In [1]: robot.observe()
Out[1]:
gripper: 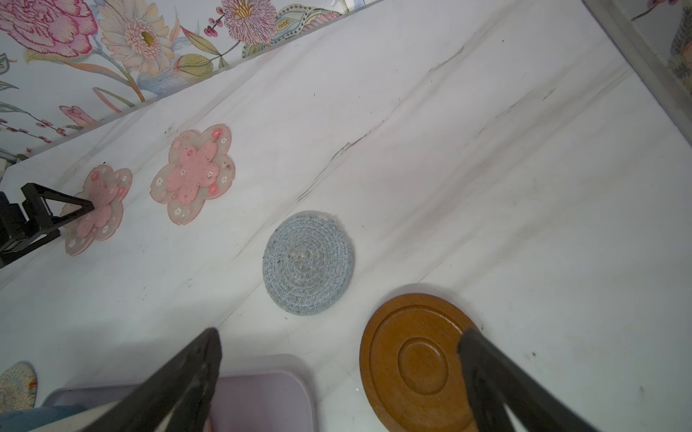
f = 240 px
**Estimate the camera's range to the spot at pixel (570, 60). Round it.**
approximately 25 centimeters

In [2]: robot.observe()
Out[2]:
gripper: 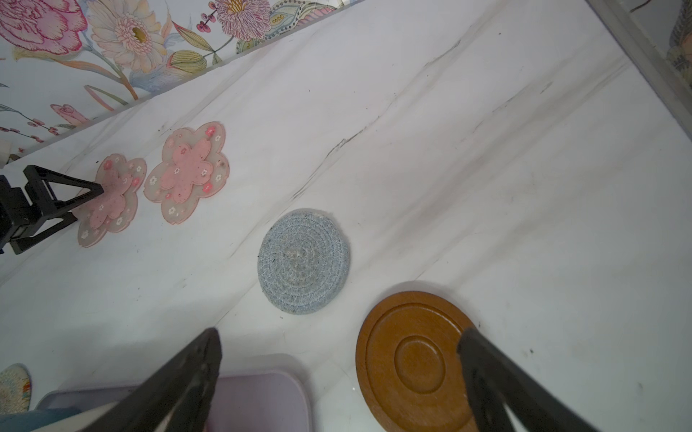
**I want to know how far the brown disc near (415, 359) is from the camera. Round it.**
approximately 21 centimeters

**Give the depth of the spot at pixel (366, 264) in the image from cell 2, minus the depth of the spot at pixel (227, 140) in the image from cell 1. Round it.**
-12 centimeters

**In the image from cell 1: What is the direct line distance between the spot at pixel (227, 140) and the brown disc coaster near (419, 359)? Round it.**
approximately 36 centimeters

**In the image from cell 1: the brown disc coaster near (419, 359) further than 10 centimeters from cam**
yes

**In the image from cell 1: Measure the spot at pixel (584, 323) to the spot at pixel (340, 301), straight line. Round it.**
approximately 20 centimeters

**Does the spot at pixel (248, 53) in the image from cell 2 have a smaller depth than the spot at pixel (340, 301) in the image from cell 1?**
no

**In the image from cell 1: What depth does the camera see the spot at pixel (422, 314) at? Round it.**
approximately 22 centimeters

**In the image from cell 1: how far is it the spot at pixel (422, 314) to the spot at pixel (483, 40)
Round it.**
approximately 31 centimeters

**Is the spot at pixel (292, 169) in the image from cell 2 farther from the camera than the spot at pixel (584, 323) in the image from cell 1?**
yes

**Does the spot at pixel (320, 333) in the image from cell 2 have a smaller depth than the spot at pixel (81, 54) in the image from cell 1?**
yes

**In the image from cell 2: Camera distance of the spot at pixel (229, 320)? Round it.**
approximately 28 centimeters

